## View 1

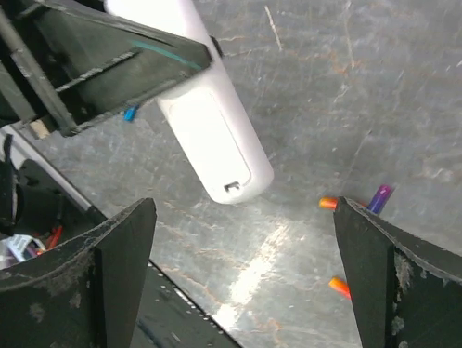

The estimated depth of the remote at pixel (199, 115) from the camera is 206 mm.
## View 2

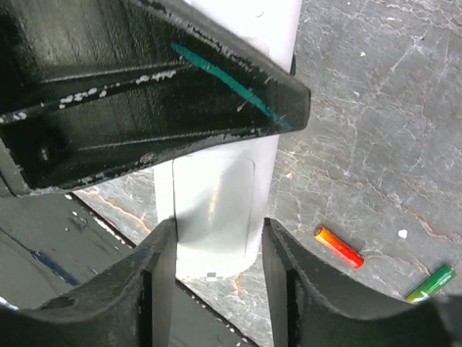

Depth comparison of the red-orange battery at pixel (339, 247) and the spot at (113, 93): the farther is the red-orange battery at pixel (339, 247).
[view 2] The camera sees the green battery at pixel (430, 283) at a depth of 294 mm.
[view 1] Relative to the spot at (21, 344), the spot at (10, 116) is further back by 161 mm.
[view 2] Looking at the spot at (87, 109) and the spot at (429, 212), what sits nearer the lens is the spot at (87, 109).
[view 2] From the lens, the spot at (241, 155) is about 125 mm away.
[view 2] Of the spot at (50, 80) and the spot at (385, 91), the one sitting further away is the spot at (385, 91).
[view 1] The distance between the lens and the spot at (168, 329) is 404 mm.
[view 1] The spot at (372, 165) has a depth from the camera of 351 mm.
